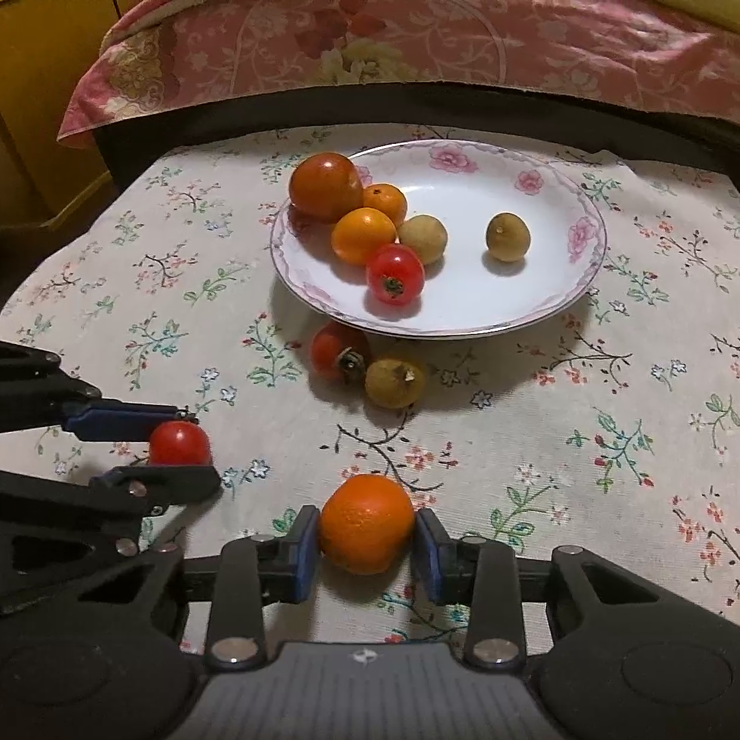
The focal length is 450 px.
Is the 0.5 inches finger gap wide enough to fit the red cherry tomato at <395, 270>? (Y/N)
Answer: N
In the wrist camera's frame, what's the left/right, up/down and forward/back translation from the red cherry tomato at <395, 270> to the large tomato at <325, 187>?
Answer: 1.4 inches to the left, then 2.2 inches up, then 0.7 inches forward
